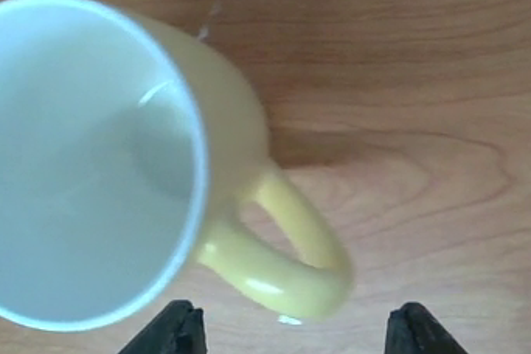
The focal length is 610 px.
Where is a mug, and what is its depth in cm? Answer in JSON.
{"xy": [87, 143], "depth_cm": 21.3}
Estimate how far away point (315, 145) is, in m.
0.235
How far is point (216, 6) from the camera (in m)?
0.241
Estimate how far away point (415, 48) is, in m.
0.226
